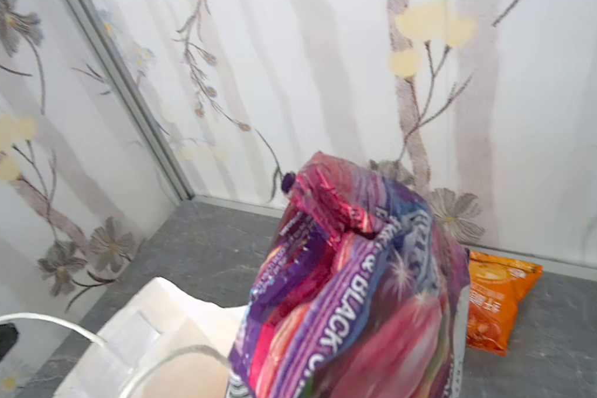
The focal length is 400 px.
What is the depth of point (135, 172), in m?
0.866
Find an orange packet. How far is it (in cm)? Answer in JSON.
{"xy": [505, 278], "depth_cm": 51.2}
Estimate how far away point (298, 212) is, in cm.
10.4
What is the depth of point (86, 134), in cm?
76.7
